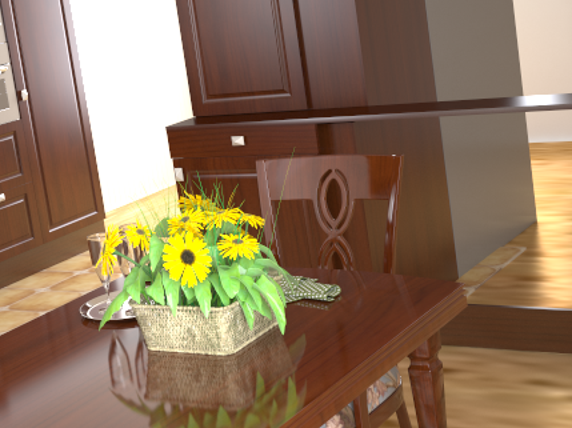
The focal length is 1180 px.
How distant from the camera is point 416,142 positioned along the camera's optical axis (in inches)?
176

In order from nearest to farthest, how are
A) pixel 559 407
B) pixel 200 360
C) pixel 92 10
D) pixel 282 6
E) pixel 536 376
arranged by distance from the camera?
pixel 200 360 < pixel 559 407 < pixel 536 376 < pixel 282 6 < pixel 92 10

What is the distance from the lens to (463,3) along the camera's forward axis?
4852 mm

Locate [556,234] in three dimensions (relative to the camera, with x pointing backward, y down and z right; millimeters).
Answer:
(-5273, 81, 1152)

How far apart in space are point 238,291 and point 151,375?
19 cm

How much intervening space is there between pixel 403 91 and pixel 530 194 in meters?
1.33

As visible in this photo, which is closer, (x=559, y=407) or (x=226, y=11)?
(x=559, y=407)

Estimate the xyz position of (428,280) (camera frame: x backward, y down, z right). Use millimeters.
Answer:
(-2156, 117, 250)

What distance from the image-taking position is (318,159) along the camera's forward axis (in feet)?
8.18

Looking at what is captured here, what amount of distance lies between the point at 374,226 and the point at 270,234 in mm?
1667

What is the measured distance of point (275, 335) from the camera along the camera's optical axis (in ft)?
6.44

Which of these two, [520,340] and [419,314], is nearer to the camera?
[419,314]

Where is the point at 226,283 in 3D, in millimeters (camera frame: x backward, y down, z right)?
(-1860, 109, -95)

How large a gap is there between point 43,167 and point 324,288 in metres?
3.84

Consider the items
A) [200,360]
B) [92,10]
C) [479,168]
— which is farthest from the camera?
[92,10]

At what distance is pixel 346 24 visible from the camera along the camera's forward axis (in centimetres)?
409

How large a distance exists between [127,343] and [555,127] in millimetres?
5691

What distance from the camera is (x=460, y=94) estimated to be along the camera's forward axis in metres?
4.82

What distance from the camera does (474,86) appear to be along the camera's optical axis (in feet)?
16.2

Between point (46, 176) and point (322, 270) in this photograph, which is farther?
point (46, 176)

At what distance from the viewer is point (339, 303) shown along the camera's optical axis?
6.86 ft

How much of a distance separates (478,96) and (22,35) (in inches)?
86.5

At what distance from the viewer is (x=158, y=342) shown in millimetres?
1949
